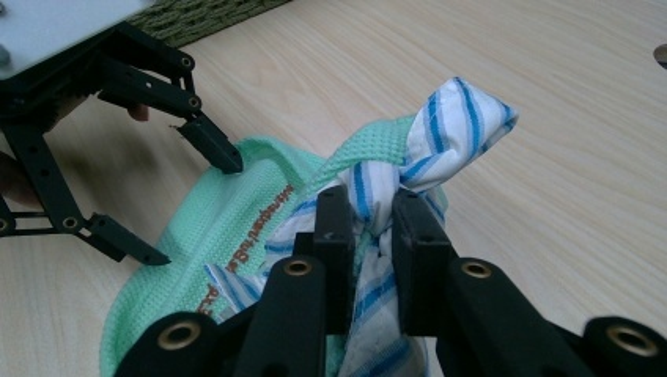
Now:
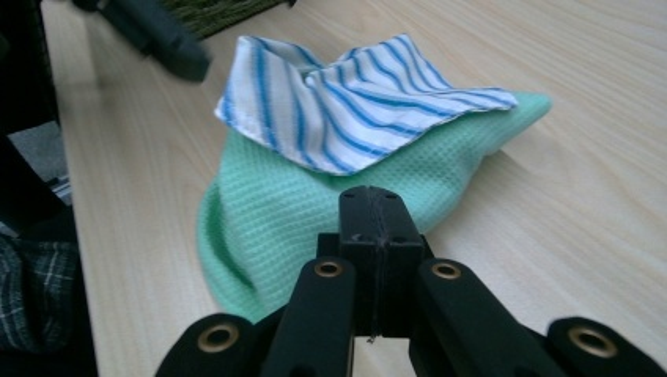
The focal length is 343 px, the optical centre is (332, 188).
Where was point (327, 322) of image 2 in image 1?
on the gripper
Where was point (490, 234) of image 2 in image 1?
hidden
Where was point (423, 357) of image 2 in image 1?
on the gripper
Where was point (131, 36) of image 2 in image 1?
moved
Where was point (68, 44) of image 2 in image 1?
out of view
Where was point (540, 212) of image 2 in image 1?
hidden
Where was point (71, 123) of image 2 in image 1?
out of view
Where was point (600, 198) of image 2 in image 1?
hidden
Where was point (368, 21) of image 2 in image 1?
[267, 75]
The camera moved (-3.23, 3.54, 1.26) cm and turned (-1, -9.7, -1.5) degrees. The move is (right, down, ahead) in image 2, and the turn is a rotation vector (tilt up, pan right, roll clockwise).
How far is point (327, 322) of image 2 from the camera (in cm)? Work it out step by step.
In image 1: it moves with the camera, so can't triangulate
Depth ≈ 5.5 cm
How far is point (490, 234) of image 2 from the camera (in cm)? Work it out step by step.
In image 1: hidden, so can't triangulate
Depth ≈ 16.0 cm
